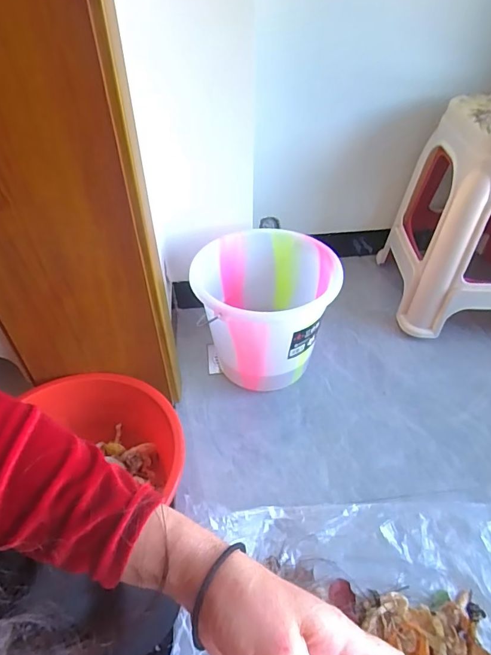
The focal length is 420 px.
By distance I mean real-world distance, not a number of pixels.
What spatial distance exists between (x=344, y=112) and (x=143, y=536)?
165.9cm

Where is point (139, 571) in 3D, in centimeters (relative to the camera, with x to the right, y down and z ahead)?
(-6.5, 14.8, 24.8)

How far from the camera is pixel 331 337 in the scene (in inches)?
42.23

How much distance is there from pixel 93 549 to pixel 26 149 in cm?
48.8

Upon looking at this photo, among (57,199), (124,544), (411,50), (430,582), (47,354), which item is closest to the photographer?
(124,544)

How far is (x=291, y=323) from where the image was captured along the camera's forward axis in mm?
770

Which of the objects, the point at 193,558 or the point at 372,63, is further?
the point at 372,63

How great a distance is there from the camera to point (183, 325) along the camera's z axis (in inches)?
44.14

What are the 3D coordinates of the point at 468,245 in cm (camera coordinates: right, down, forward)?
(48.7, -17.9, 91.9)

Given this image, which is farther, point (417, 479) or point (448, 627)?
point (417, 479)

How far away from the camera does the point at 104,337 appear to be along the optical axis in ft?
2.506

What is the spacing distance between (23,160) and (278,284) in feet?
1.850

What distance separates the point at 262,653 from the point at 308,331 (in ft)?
2.164

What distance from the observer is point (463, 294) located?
97.6cm

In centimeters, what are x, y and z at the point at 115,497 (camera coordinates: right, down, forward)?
(-8.0, 10.5, 25.3)

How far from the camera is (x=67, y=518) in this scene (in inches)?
9.72

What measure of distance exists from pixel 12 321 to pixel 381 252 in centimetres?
103.6

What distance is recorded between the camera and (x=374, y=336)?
1092mm

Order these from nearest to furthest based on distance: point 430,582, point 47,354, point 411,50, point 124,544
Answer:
point 124,544
point 430,582
point 47,354
point 411,50

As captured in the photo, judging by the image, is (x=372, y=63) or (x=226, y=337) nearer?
(x=226, y=337)

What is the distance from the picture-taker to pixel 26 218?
583mm

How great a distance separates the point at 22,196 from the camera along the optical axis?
56.4 cm

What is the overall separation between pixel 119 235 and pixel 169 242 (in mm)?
440
